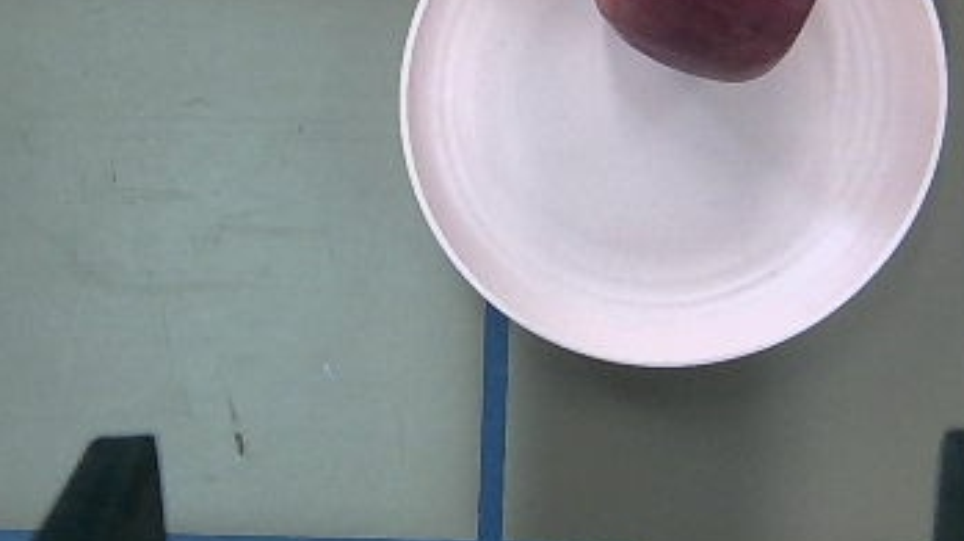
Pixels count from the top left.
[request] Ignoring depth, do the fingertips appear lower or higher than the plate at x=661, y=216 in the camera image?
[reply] Lower.
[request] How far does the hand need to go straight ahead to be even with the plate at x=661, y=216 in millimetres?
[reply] 333 millimeters.
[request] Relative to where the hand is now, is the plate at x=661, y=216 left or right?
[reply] Right.
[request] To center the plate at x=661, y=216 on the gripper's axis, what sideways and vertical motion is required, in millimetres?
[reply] Right: 61 millimeters; down: 54 millimeters.
